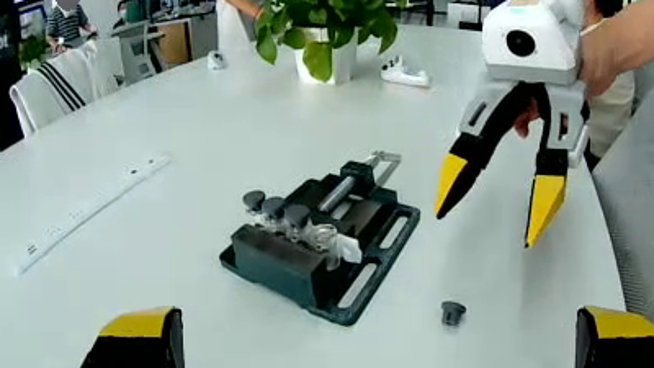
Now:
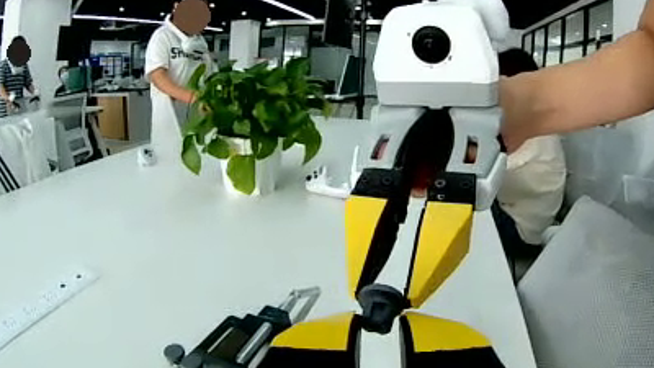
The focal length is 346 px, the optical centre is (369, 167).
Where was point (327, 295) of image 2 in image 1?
[407, 163]
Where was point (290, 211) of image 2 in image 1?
[367, 93]
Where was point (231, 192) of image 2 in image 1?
[307, 79]
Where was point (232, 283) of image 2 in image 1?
[311, 155]
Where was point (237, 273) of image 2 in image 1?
[316, 147]
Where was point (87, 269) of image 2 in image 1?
[159, 153]
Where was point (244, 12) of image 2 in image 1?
out of view
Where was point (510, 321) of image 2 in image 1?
[586, 202]
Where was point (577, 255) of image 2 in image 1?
[652, 141]
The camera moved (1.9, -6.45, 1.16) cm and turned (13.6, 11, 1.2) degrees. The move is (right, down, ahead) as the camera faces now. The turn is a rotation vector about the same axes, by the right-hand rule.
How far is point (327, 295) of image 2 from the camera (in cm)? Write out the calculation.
Same point in image 1: (407, 163)
Lens distortion: too large to triangulate
Depth ≈ 42.3 cm
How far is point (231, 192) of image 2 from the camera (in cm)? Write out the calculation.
Same point in image 1: (307, 79)
Lens distortion: too large to triangulate
Depth ≈ 74.9 cm
